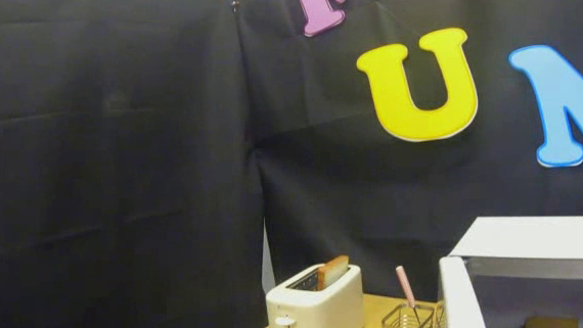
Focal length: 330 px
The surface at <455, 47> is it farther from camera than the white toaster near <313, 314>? yes
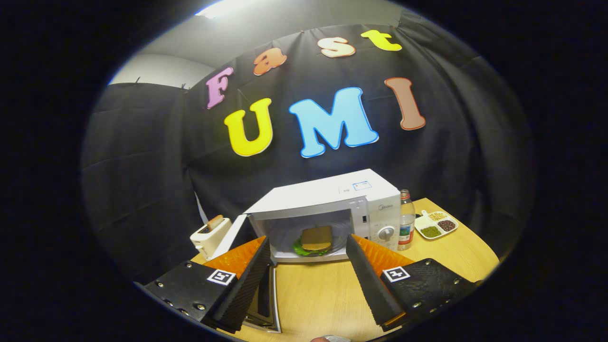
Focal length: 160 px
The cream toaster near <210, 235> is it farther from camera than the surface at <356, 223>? yes
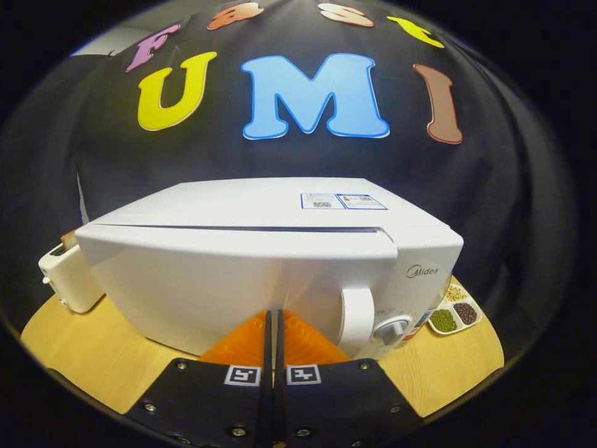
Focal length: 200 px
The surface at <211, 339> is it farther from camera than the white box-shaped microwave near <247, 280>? yes
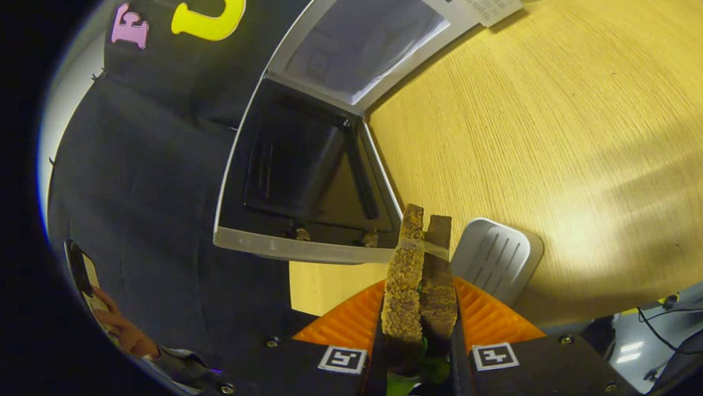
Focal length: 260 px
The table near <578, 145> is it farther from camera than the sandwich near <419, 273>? yes
